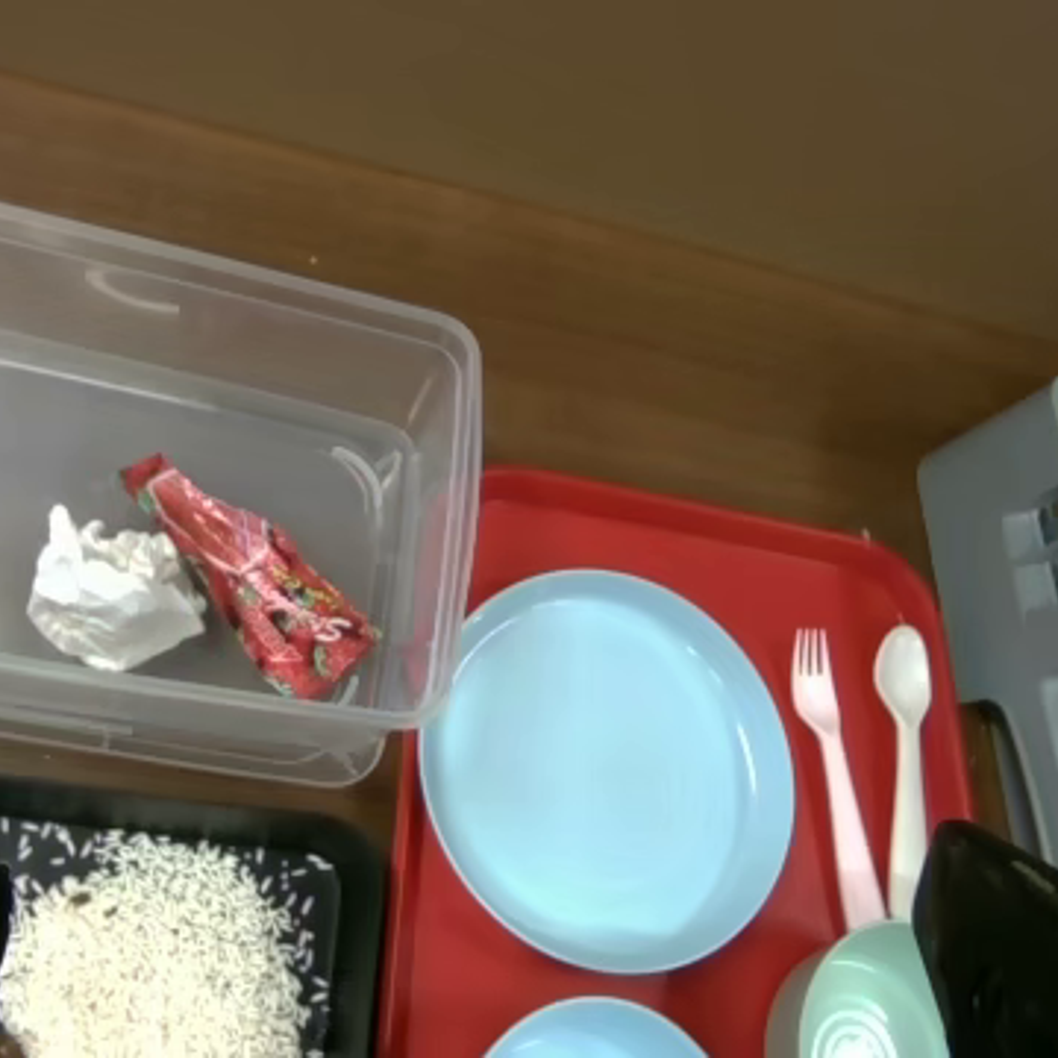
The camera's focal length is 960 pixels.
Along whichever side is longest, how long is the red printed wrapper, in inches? Approximately 5.2 inches.
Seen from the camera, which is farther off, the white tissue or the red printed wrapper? The red printed wrapper is farther.
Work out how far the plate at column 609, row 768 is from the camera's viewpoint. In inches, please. Roughly 18.0 inches.
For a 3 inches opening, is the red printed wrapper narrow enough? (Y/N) Y
